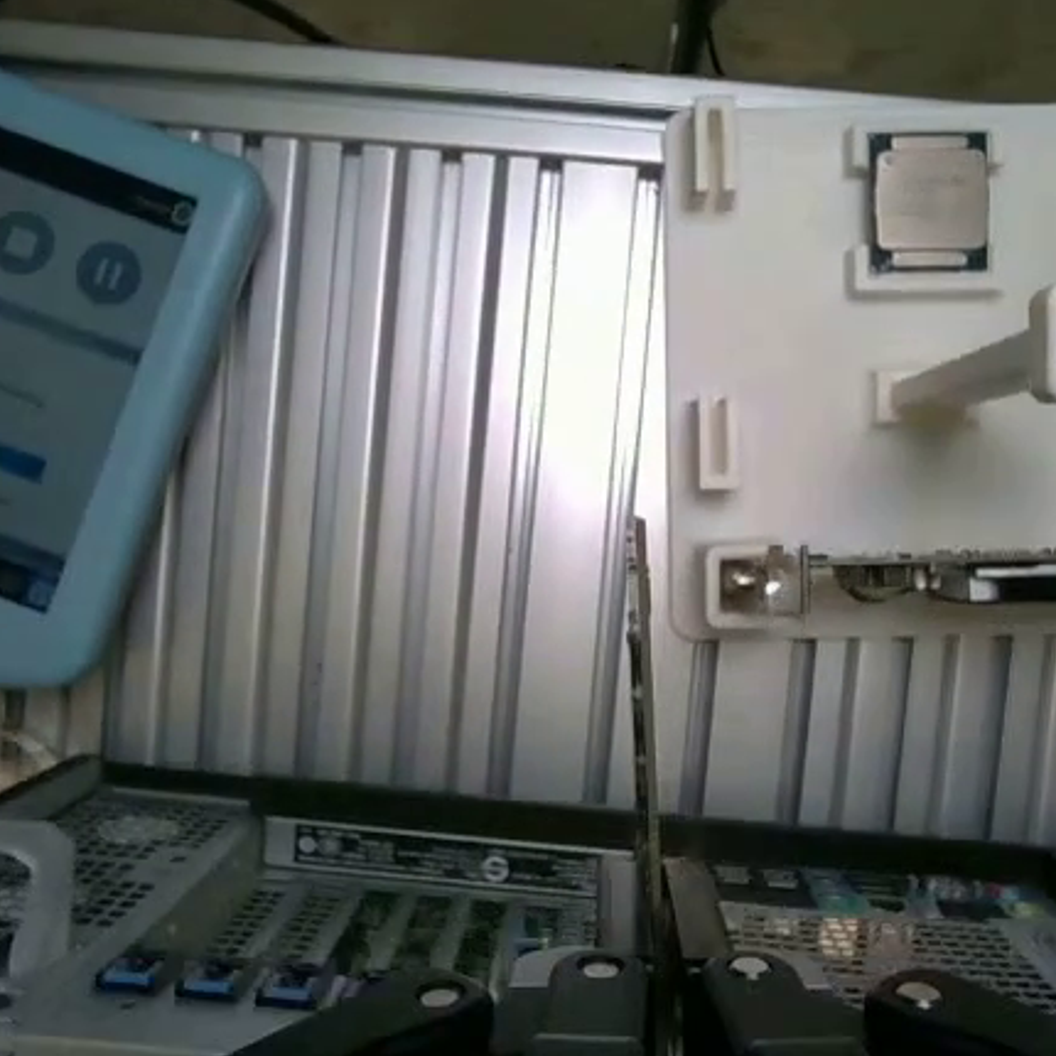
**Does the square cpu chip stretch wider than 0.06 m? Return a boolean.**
false

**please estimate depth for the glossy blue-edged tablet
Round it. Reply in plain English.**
The distance from the camera to the glossy blue-edged tablet is 0.36 m.

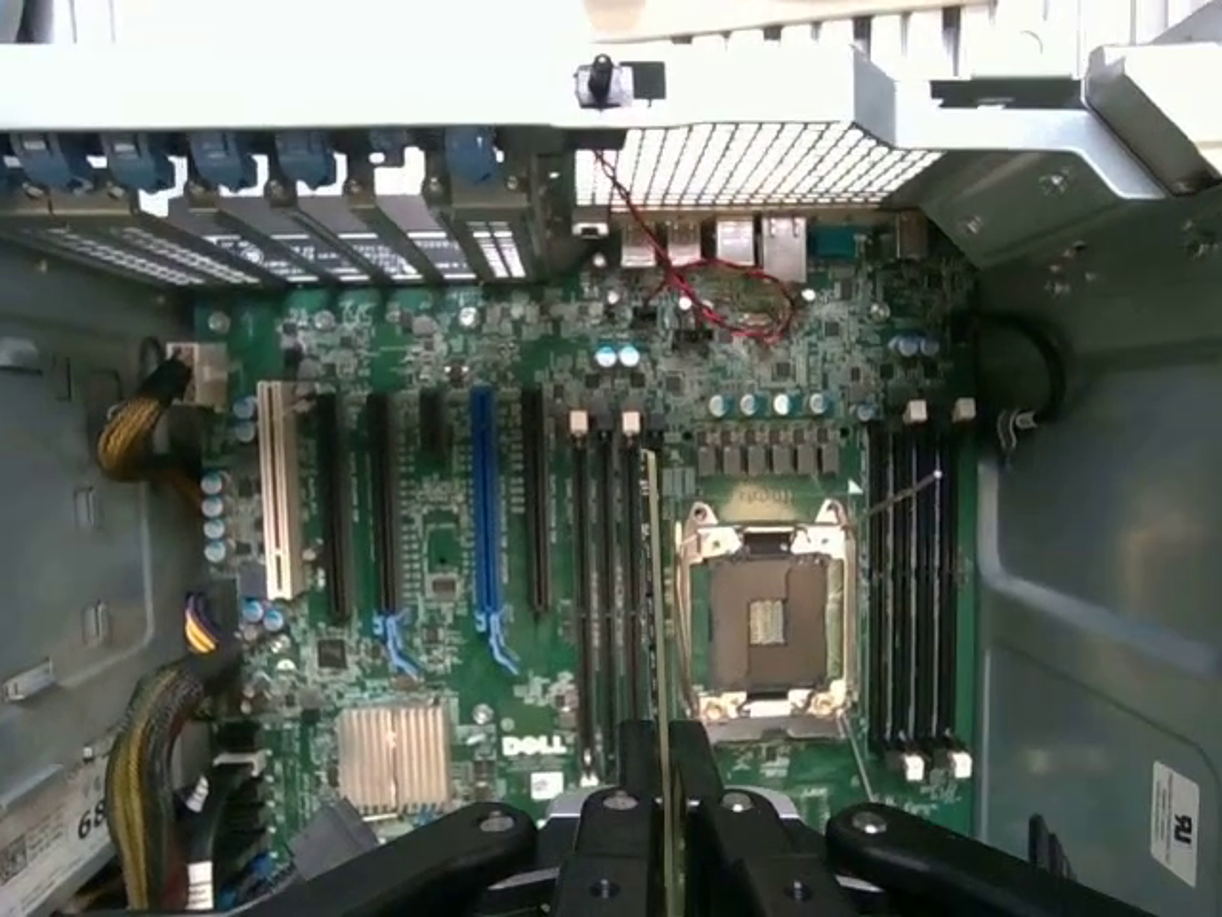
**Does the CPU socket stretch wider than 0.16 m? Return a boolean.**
false

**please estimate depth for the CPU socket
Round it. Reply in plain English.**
The distance from the camera to the CPU socket is 0.32 m.

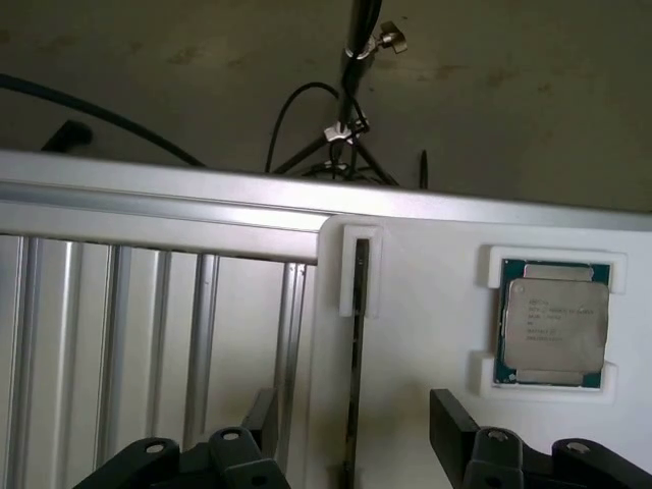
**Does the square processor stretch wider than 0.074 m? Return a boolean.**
false

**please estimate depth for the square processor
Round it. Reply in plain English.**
The distance from the camera to the square processor is 0.16 m.

